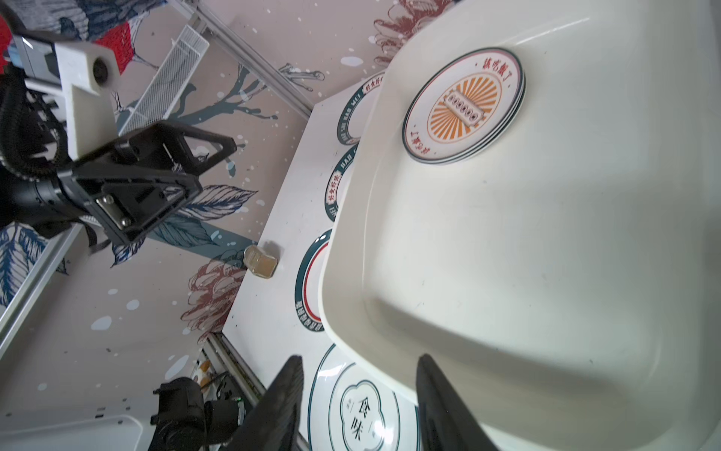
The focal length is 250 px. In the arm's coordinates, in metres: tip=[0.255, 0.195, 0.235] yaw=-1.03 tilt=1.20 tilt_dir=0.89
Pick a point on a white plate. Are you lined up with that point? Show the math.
White plate: at (359, 417)
Where the gripper would land if lowered vertically: (517, 392)
Error right in the image ≈ -0.192 m
Error up in the image ≈ -0.021 m
Image right, in the arm's axes = (cos(yaw), sin(yaw)) = (cos(-1.03), sin(-1.03)) = (0.515, -0.857)
Image up, in the arm's axes = (-sin(yaw), cos(yaw)) = (0.857, 0.515)
Move = error right · image right + error up · image up = -0.192 · (0.515, -0.857) + (-0.021) · (0.857, 0.515) = (-0.117, 0.154) m
Goal = tip + move = (0.255, 0.195) + (-0.117, 0.154) = (0.138, 0.349) m
Distance to move = √((-0.117)² + 0.154²) = 0.193 m
Lined up (within 0.02 m)? 0.193 ≥ 0.02, so no
